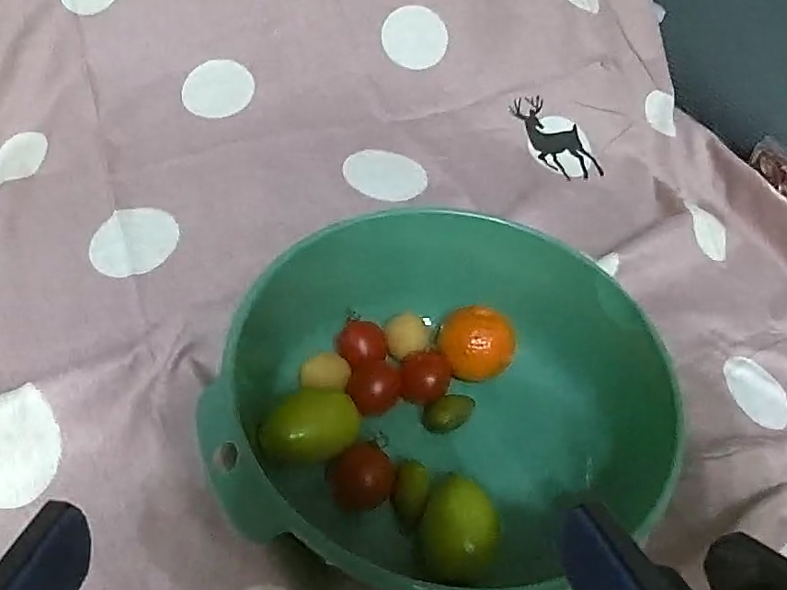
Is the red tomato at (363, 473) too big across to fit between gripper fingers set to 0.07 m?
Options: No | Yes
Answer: No
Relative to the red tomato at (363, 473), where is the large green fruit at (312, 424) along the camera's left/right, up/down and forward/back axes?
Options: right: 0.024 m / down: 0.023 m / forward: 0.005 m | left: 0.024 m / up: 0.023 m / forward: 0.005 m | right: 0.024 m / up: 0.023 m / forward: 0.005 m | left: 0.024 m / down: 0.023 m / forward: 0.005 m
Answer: left: 0.024 m / up: 0.023 m / forward: 0.005 m
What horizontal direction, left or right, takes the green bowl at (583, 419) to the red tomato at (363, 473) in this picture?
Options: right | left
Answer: left
